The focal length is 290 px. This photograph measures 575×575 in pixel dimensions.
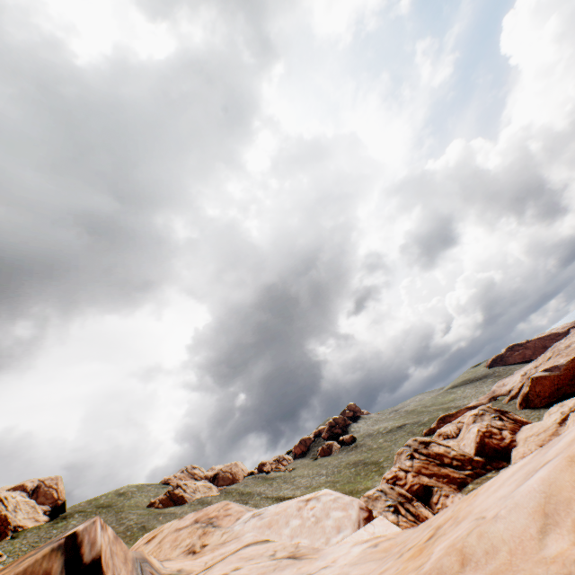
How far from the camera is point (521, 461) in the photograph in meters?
3.82

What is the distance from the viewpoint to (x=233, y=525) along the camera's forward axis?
19344 mm

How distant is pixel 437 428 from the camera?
72188mm

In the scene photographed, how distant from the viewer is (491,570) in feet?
7.30

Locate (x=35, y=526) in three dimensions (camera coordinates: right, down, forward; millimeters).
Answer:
(-59168, 56004, 67500)

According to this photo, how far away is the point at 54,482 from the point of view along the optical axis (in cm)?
7950

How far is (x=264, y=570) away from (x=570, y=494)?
6.47 metres

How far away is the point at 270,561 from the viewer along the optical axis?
6598 millimetres

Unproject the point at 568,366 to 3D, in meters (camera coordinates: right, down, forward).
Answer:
(55.60, 15.57, 56.94)

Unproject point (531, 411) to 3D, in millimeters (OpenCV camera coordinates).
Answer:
(49368, 25184, 58188)

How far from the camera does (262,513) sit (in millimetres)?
19516

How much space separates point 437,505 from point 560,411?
25.3 meters

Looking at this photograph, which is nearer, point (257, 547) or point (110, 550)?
point (257, 547)

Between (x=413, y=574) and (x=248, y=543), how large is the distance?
7.55 m

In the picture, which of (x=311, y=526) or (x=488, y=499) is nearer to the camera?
(x=488, y=499)

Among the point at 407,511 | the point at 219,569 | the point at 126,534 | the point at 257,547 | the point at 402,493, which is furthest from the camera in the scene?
the point at 126,534

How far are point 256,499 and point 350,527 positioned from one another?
6284cm

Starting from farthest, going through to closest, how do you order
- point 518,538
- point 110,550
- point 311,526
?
1. point 311,526
2. point 110,550
3. point 518,538

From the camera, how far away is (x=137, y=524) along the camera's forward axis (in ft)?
213

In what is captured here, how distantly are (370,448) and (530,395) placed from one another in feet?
131

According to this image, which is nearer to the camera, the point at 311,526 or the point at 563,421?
the point at 311,526

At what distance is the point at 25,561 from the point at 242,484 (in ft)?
280

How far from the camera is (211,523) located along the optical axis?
2008cm
